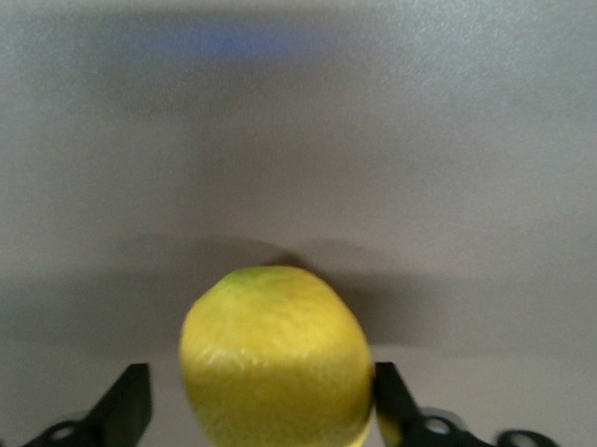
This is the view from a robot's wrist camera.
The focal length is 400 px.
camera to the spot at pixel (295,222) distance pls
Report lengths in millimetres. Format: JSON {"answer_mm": 151}
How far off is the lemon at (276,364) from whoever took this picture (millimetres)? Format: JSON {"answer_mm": 121}
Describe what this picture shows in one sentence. A yellow lemon-like fruit sits between two black gripper fingers against a plain grey surface.
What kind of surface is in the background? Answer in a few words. A plain, smooth grey surface
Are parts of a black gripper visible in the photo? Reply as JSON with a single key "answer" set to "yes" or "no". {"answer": "yes"}
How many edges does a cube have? A cube has 12 edges.
